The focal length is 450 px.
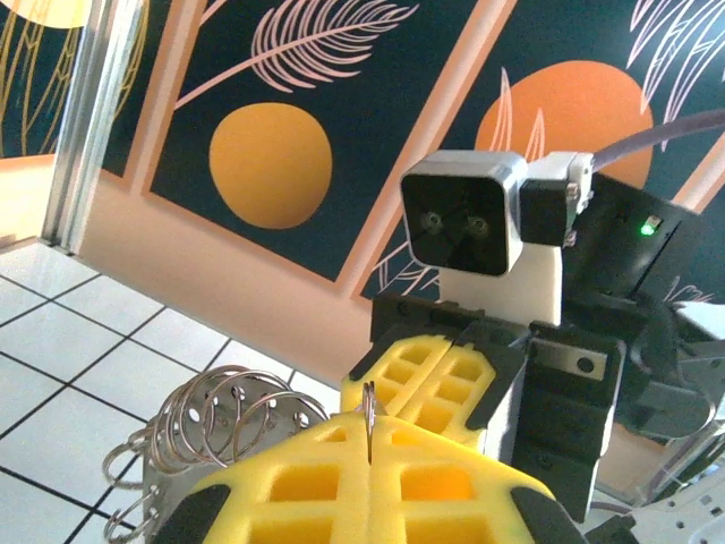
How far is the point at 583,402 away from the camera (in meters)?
0.16

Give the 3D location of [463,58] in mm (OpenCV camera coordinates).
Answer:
(130, -271, 558)

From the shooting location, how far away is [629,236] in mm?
213

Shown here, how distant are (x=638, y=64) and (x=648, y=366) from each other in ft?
1.54

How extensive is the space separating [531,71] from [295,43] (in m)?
0.30

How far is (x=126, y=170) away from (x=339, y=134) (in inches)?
12.66

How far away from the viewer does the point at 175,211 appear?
668 millimetres

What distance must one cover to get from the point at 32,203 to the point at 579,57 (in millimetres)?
747

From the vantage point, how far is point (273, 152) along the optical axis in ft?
2.05

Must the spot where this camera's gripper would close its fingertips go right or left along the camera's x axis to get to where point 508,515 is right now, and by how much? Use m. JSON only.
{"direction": "right", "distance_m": 0.018}

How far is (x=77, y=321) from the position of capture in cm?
52.2

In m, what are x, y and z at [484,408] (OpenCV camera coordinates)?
(0.037, 0.040, 0.133)

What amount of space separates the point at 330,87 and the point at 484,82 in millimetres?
198

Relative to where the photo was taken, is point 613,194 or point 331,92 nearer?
point 613,194

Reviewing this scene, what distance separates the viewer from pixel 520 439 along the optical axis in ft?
0.58

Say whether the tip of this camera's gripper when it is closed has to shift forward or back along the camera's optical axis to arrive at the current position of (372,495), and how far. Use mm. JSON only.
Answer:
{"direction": "back", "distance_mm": 32}

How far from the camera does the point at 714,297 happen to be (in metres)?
0.63

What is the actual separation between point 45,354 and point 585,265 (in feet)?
1.67

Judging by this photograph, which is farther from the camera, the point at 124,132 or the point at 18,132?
the point at 124,132

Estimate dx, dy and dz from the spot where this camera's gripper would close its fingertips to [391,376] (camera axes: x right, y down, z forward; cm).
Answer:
(0.9, 0.1, 6.1)

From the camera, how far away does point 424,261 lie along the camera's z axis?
0.606 ft

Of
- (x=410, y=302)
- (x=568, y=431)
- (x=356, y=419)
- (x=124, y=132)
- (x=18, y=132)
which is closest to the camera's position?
(x=356, y=419)

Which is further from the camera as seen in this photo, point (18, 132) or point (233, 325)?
point (233, 325)

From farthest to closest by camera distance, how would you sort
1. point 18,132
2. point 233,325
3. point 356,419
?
point 233,325 → point 18,132 → point 356,419

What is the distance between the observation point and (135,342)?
1.755 ft

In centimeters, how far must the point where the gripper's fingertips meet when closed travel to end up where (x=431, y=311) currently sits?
10.1

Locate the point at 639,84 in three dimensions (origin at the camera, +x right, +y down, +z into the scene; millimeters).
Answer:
(344, -234, 547)
